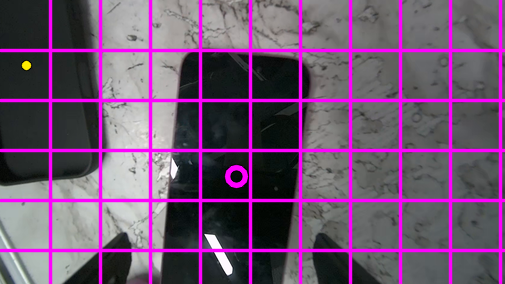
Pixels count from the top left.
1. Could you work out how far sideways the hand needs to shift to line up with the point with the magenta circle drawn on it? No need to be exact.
Right by 1 cm
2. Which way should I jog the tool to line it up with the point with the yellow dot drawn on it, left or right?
Left
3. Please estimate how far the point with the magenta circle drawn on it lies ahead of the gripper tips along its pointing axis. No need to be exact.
Approx. 3 cm
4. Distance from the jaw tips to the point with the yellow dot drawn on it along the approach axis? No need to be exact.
Approx. 6 cm
